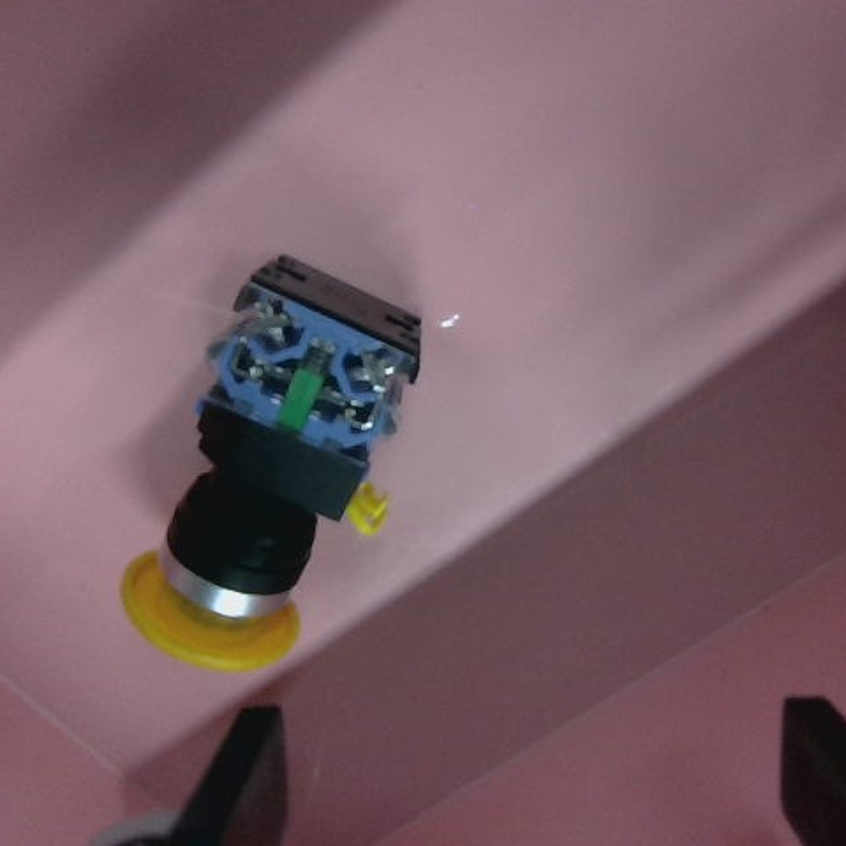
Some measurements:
- State the gripper-frame displacement from the fingertips to the button located at (279, 466).
- The move is 1.8 in to the left, 2.0 in up and 0.1 in back.
